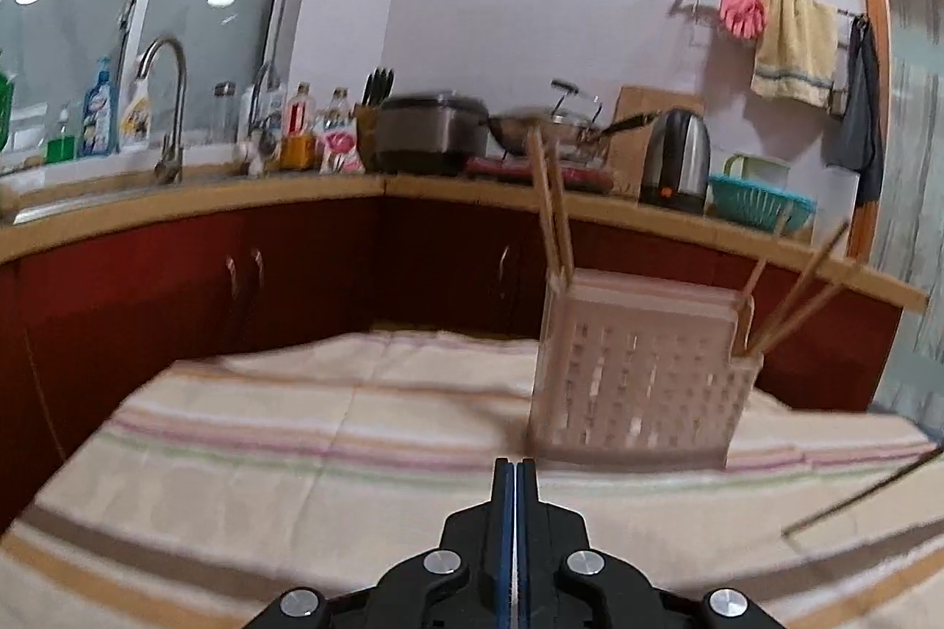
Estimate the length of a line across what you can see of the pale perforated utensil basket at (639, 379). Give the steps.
True span ≈ 15.5 cm
Edges: (634, 469), (660, 280)
Span in the image = sqrt((660 - 634)^2 + (469 - 280)^2) = 191 px
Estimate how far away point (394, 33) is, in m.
1.372
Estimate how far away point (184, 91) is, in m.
0.725
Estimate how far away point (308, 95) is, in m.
1.027
